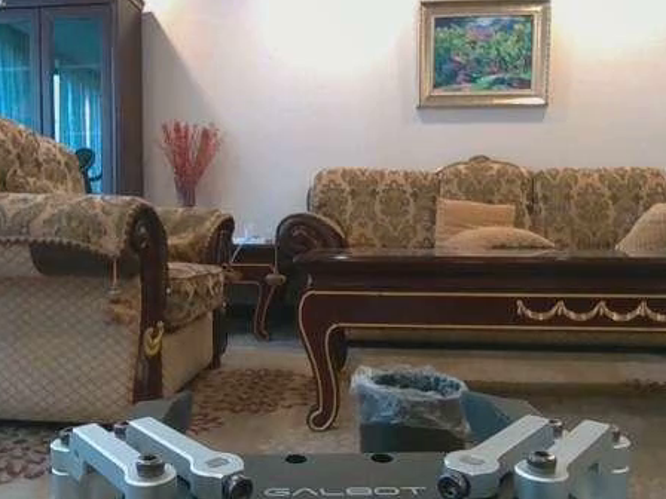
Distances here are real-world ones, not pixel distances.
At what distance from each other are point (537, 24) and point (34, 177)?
311.8 cm

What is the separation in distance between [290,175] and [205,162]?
0.56 metres

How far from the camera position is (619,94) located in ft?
12.38

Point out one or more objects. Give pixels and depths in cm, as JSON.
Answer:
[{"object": "table", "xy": [324, 351], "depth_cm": 170.4}]

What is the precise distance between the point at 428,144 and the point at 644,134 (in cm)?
131.3

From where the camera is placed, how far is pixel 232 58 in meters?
3.88

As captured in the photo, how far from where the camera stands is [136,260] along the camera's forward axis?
5.047 feet

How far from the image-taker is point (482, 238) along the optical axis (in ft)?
9.24

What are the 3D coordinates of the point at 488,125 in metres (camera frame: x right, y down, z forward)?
(0.980, -0.785, 3.823)

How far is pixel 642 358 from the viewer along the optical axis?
2.77 m

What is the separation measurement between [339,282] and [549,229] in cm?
217.2

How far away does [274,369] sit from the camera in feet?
8.10

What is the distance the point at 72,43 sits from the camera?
3.53 meters

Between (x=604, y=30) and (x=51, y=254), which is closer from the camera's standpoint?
(x=51, y=254)

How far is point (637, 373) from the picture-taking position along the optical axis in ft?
8.19

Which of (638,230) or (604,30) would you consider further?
(604,30)

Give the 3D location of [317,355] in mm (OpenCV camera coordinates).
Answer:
(-47, 310, 1708)

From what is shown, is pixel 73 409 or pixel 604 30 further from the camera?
pixel 604 30
